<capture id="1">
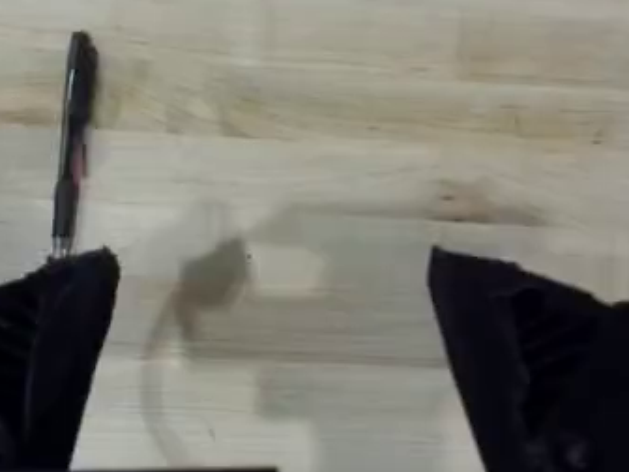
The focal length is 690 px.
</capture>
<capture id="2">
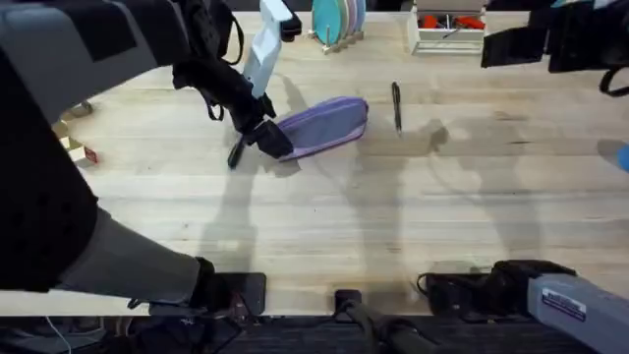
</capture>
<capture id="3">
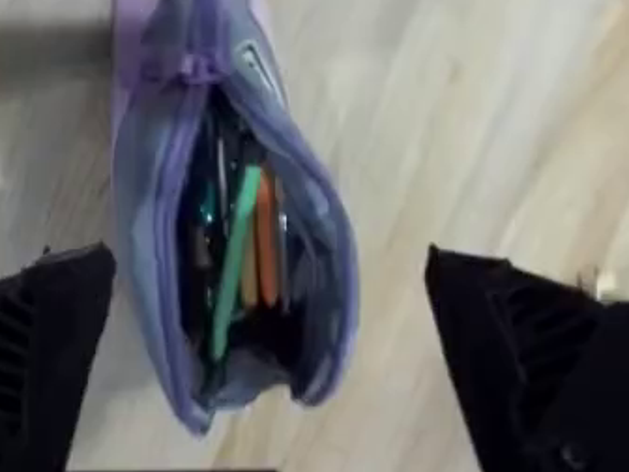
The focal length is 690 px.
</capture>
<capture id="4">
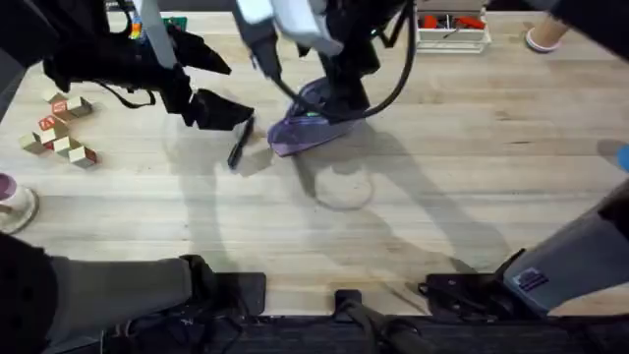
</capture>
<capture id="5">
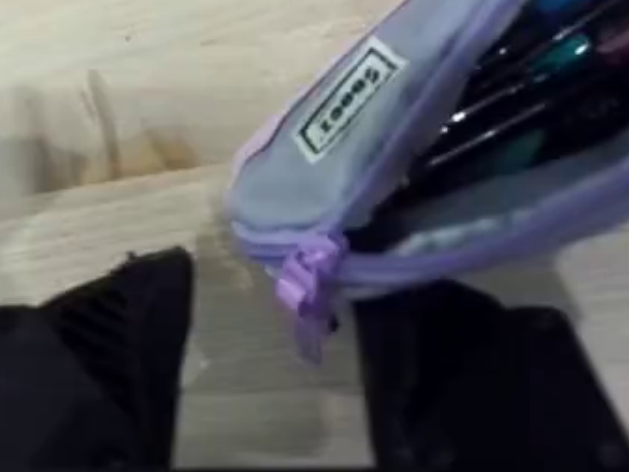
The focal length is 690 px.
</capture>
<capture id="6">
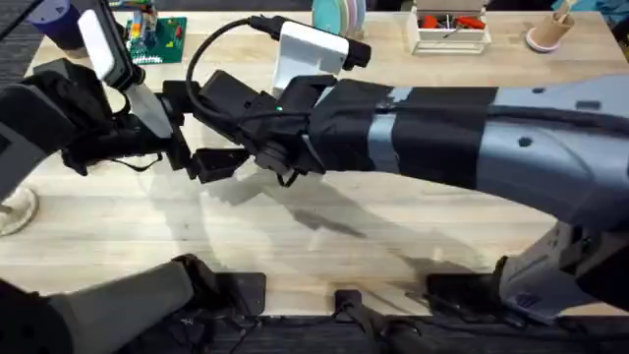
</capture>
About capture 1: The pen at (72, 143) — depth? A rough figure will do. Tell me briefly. That's 0.41m.
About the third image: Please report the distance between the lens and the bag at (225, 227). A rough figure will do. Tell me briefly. 0.35m.
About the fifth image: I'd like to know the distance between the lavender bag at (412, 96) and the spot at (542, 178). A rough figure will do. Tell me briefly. Somewhere around 0.04m.
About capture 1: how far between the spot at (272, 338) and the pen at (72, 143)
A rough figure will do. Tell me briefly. I get 0.17m.
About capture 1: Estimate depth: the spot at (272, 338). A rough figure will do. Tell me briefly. Somewhere near 0.42m.
